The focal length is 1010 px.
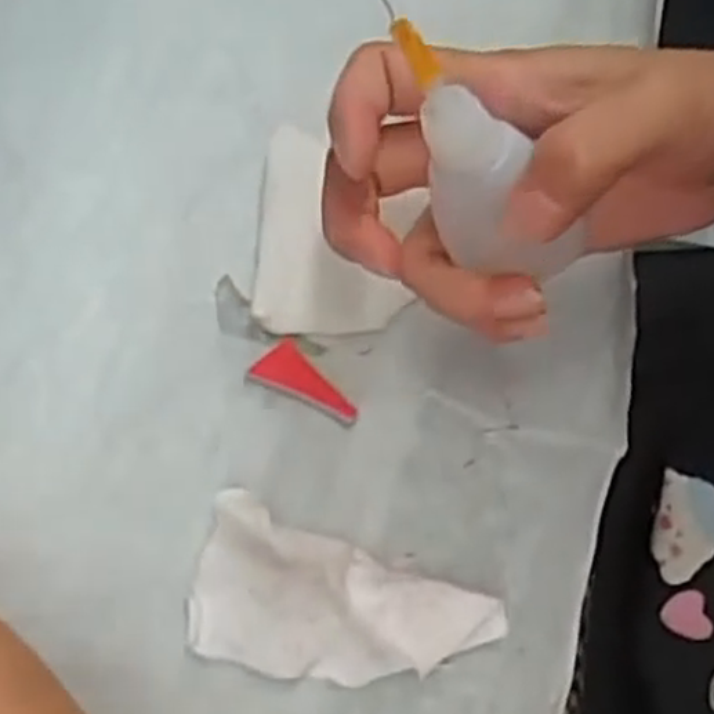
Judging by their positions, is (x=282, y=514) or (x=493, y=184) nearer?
(x=493, y=184)

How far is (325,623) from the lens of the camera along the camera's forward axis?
0.914 feet

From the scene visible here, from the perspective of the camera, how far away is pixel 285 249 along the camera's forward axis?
31.5 cm

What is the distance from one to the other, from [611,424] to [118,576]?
15.6cm

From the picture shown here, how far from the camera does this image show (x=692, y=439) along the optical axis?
0.368 meters

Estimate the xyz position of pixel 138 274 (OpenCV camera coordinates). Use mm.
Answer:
(-71, -26, 323)

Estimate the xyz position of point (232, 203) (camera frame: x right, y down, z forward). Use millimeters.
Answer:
(-42, -50, 334)

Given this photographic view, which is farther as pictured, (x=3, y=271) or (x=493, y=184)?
(x=3, y=271)

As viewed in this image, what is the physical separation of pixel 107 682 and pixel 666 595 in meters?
0.196

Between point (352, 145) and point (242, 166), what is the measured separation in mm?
95

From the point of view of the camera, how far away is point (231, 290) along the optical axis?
1.061ft

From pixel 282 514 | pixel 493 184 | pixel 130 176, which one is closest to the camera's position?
pixel 493 184

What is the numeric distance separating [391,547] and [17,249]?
15.3 cm

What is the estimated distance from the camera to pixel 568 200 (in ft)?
0.774

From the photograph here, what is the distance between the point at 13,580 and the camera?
280 millimetres

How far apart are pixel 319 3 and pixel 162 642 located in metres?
0.237

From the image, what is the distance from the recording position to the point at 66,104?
1.139ft

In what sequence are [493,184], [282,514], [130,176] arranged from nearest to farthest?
[493,184], [282,514], [130,176]

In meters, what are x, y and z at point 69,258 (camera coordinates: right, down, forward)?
(-0.093, -0.031, 0.322)

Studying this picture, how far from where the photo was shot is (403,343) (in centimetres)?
31.9

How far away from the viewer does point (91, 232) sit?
328 millimetres

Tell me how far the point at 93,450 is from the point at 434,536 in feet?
0.344
